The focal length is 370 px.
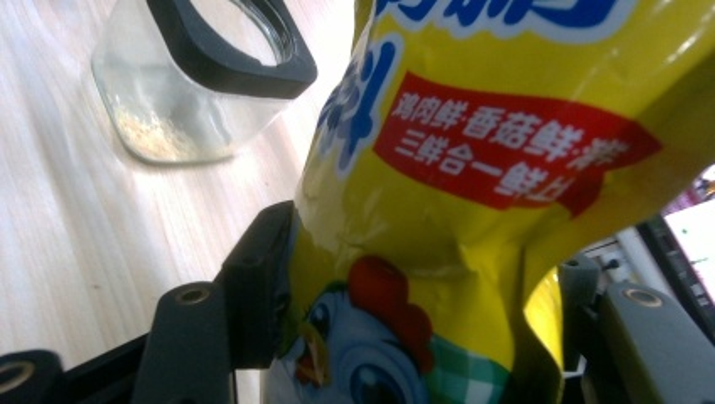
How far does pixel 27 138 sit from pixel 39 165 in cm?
1.3

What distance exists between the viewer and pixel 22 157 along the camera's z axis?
150mm

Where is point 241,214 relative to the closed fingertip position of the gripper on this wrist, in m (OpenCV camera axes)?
(-0.077, 0.001, 0.105)

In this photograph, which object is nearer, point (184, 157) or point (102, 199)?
point (102, 199)

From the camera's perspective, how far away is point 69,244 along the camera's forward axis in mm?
149

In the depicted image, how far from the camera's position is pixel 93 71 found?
0.189 m

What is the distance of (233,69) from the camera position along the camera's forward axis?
14.0 cm

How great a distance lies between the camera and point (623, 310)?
64mm

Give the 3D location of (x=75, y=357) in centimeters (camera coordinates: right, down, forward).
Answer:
(-10.5, 5.8, 13.5)

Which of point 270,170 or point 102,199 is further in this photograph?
point 270,170

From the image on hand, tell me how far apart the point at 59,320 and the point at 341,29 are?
1.302 ft

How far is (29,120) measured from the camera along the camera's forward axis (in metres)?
0.158

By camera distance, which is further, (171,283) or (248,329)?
(171,283)

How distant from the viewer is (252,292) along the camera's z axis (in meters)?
0.072

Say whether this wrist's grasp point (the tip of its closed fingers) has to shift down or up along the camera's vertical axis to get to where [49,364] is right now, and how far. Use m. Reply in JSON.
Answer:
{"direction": "down", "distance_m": 0.018}

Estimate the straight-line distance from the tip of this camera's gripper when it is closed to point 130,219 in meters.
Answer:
0.128

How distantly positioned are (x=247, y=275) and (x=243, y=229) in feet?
0.489

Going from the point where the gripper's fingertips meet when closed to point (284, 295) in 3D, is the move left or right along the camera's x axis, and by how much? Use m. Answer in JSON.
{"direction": "left", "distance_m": 0.024}

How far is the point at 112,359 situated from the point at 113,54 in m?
0.198

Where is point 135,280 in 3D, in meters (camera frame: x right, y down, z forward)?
(-0.098, 0.035, 0.161)

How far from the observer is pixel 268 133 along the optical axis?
26.5 cm

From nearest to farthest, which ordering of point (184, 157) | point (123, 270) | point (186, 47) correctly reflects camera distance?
point (186, 47) → point (123, 270) → point (184, 157)

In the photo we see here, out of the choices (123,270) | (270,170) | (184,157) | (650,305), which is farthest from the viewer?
(270,170)

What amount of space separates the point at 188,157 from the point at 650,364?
0.697ft

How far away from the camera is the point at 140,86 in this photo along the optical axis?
0.669ft

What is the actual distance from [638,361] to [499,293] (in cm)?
2.3

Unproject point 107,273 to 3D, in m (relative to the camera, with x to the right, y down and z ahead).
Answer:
(-0.106, 0.030, 0.154)
